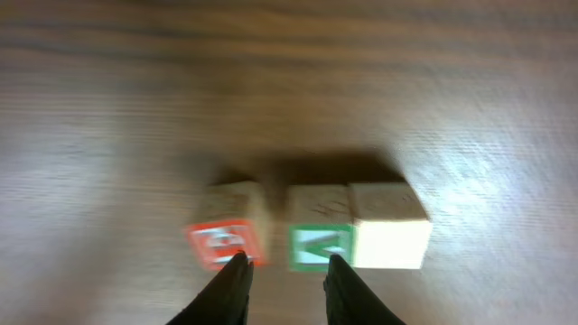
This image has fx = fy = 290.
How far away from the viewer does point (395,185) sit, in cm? 15.0cm.
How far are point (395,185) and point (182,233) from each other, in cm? roughly 12.6cm
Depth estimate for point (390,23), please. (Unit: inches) About 4.6in.
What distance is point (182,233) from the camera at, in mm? The depth is 178mm.
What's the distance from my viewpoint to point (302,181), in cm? Roughly 15.5cm.
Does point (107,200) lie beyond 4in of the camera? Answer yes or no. Yes.
